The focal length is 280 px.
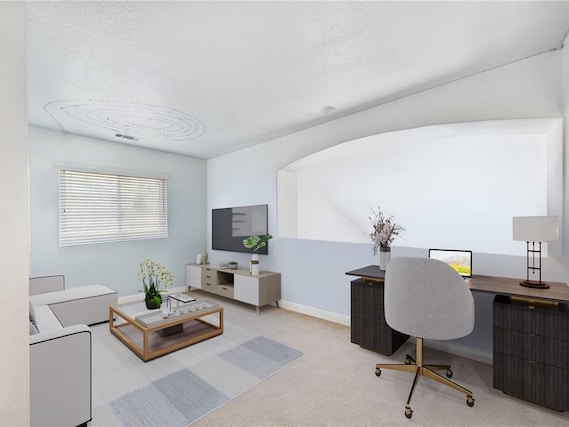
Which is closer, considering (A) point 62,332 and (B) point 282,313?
(A) point 62,332

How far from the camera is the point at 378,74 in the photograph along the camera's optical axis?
2.47 meters

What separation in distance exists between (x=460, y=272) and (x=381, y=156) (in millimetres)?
1699

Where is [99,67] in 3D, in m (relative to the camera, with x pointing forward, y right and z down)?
(2.24, -1.50, -1.18)

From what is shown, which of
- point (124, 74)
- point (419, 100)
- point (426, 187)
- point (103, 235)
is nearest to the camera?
point (124, 74)

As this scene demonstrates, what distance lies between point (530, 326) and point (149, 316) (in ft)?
10.9

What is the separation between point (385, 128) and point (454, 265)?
1568 mm

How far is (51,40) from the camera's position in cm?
190

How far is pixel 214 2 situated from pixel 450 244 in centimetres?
404

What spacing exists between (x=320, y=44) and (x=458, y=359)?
3.05 metres

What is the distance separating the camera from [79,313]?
10.5ft

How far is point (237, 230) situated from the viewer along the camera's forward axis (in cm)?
476

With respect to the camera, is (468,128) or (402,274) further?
(468,128)

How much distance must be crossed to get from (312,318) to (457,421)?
2.09 meters

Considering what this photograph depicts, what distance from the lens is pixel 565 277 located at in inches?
90.3

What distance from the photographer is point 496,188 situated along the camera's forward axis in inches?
122

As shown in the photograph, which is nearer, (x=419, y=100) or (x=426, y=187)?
(x=419, y=100)

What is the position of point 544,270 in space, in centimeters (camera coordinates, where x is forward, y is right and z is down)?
(240, 219, 48)

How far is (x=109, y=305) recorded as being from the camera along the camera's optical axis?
3.49 meters

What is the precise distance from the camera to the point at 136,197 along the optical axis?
4654mm

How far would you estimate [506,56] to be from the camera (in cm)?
229

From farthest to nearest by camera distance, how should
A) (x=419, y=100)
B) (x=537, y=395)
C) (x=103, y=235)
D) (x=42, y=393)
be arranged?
(x=103, y=235) > (x=419, y=100) > (x=537, y=395) > (x=42, y=393)

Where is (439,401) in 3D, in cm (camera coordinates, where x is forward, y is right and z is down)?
(208, 114, 139)
